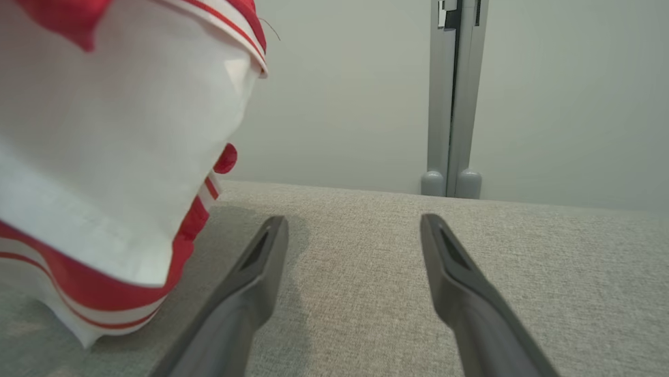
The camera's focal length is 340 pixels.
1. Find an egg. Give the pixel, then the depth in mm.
There isn't an egg in this view.
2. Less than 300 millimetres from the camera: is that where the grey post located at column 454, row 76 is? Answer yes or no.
No.
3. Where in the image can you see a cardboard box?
I don't see the cardboard box anywhere in the frame.
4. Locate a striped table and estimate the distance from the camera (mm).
I can't answer that: there isn't a striped table in the photo.
